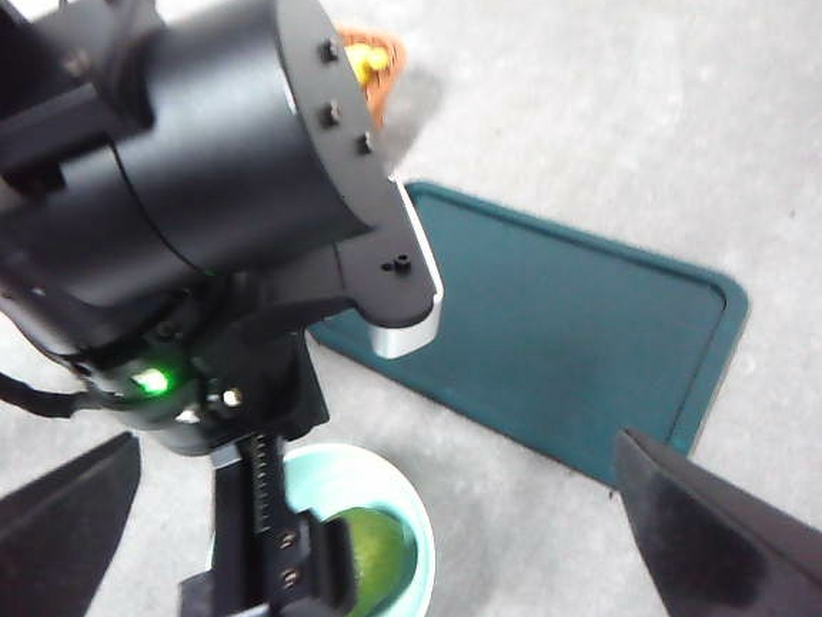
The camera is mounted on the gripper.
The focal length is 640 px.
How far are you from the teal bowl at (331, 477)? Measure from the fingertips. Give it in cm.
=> 27.2
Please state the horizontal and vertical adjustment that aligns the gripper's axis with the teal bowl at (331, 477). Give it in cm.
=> 2.7 to the left and 16.6 down
